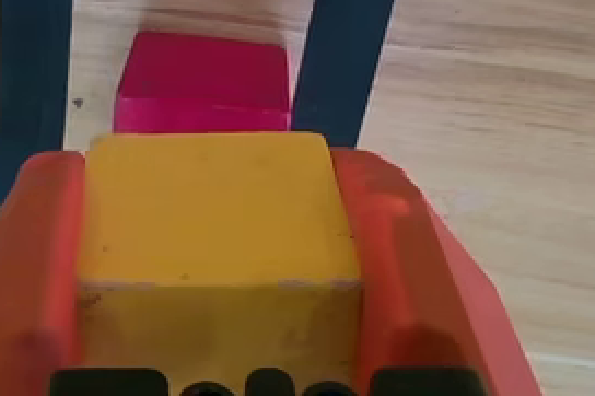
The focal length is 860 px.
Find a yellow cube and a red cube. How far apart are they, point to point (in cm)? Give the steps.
Yellow cube: pixel (219, 217), depth ≈ 13.0 cm
Red cube: pixel (200, 79), depth ≈ 20.3 cm
Gap in the image plane ≈ 2.5 cm
Depth gap = 20.3 - 13.0 = 7.3 cm
Distance = √(gap in the image plane² + depth gap²) = √(2.5² + 7.3²) = 7.7 cm
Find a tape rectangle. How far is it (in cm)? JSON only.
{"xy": [33, 27], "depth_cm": 23.0}
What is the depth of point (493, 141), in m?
0.235
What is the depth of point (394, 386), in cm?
8.1
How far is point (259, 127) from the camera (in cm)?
19.4
